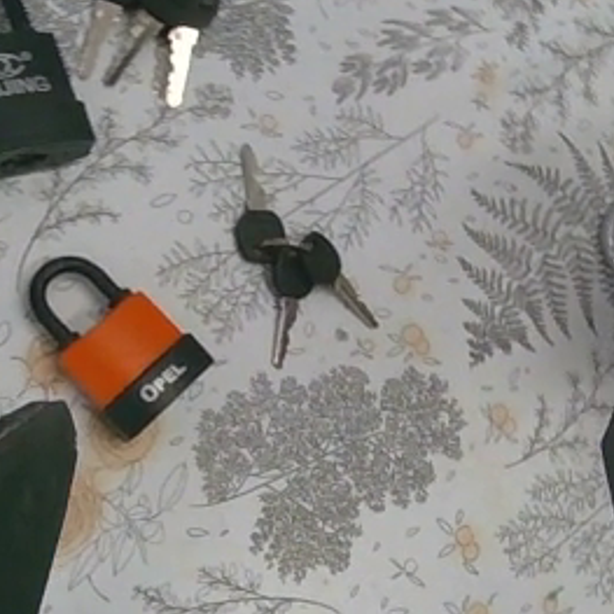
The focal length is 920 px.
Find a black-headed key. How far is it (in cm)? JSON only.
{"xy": [323, 260], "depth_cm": 40.3}
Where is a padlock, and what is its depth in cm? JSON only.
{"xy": [5, 108], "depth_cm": 33.7}
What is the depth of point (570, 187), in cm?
49.3
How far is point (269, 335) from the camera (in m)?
0.40
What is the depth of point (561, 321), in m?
0.47
